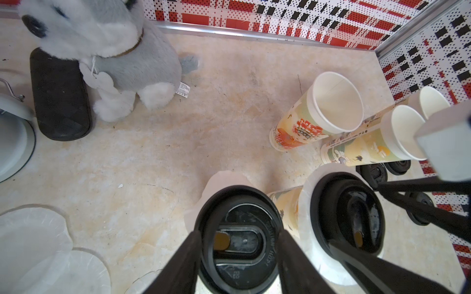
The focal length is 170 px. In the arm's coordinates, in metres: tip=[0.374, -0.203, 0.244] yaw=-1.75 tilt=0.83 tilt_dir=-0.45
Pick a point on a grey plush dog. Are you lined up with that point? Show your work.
Grey plush dog: pixel (122, 50)
Where the gripper would land, going straight down: (223, 228)
Gap right in the image ≈ -0.123 m
Gap up in the image ≈ 0.190 m
Image right, in the arm's axes = (cos(yaw), sin(yaw)) = (cos(-1.75), sin(-1.75)) = (-0.178, -0.984)
Image up, in the arm's axes = (-sin(yaw), cos(yaw)) = (0.984, -0.178)
Move = gap right × image right + gap up × image up = -0.123 × (-0.178, -0.984) + 0.190 × (0.984, -0.178) = (0.209, 0.087) m
Goal = tip + move = (0.374, -0.203) + (0.209, 0.087) = (0.583, -0.116) m
Distance to move = √(0.209² + 0.087²) = 0.226 m
Lined up (within 0.02 m)? 0.226 ≥ 0.02, so no
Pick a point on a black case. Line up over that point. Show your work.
Black case: pixel (59, 96)
Where the gripper would land, going straight down: (223, 228)
Gap right in the image ≈ -0.240 m
Gap up in the image ≈ 0.172 m
Image right, in the arm's axes = (cos(yaw), sin(yaw)) = (cos(-1.75), sin(-1.75)) = (-0.178, -0.984)
Image up, in the arm's axes = (-sin(yaw), cos(yaw)) = (0.984, -0.178)
Move = gap right × image right + gap up × image up = -0.240 × (-0.178, -0.984) + 0.172 × (0.984, -0.178) = (0.212, 0.206) m
Goal = tip + move = (0.374, -0.203) + (0.212, 0.206) = (0.586, 0.003) m
Distance to move = √(0.212² + 0.206²) = 0.296 m
Lined up to begin with (within 0.02 m)? 0.296 ≥ 0.02, so no
